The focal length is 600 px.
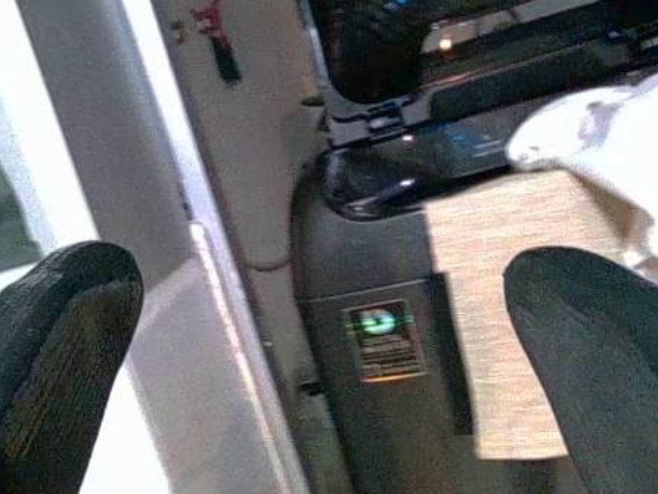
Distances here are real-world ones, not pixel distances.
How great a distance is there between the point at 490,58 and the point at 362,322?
0.496m

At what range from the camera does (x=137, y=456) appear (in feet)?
1.018

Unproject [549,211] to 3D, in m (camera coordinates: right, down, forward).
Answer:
(0.153, -0.025, 0.434)

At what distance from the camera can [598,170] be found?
16.02 inches

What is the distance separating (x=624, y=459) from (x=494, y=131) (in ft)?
2.660

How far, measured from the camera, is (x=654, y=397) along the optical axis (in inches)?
2.64

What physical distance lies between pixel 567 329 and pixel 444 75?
30.76 inches

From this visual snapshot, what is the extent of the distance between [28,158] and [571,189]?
0.349 m

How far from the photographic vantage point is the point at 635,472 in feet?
0.242

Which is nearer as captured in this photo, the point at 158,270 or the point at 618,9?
the point at 158,270

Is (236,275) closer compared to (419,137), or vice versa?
(236,275)

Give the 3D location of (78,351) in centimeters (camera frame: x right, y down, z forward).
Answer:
(-3.2, 1.4, 7.6)

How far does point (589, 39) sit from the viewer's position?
801 mm

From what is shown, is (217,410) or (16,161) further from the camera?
(217,410)

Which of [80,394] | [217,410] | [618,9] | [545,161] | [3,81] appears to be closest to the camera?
[80,394]

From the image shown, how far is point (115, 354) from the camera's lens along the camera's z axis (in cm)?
9.3

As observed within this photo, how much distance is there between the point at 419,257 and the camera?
0.453 m

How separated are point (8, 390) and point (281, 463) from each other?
45.3 cm

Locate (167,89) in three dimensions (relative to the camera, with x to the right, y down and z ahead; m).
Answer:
(-0.116, -0.113, 0.418)

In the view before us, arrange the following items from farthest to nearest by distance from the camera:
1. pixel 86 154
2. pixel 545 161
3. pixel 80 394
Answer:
pixel 545 161 > pixel 86 154 > pixel 80 394

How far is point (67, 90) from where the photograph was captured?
1.041 ft

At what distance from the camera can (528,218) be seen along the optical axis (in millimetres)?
436

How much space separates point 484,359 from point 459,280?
0.062 metres
